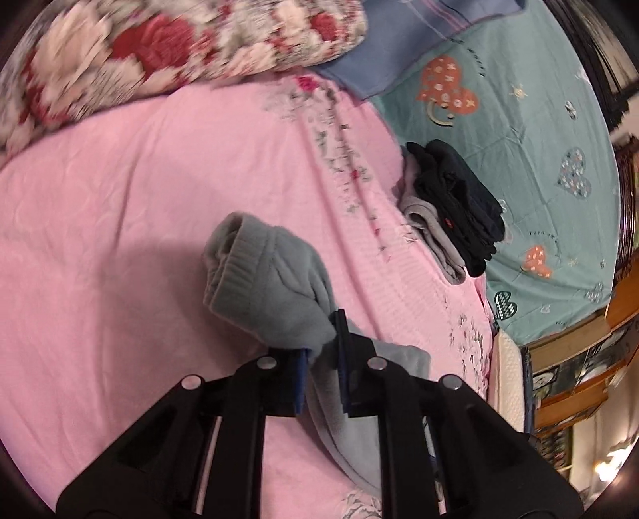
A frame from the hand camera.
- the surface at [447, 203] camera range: 37.3 centimetres.
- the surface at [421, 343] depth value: 32.9 centimetres.
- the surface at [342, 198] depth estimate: 31.3 centimetres.
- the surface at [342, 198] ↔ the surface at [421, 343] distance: 24.1 centimetres.
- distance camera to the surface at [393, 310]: 30.5 centimetres.
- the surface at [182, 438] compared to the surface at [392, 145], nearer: The surface at [182, 438].
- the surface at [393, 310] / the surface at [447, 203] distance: 21.3 centimetres.
